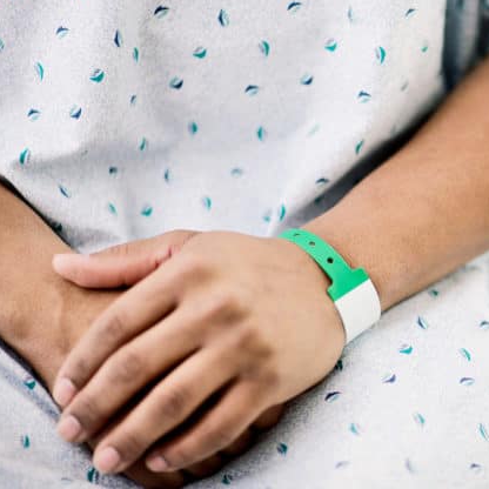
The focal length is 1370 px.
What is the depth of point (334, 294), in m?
0.764
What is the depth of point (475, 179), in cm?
84.0
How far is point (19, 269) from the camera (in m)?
0.777
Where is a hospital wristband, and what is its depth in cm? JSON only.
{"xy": [342, 283], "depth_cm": 76.8}
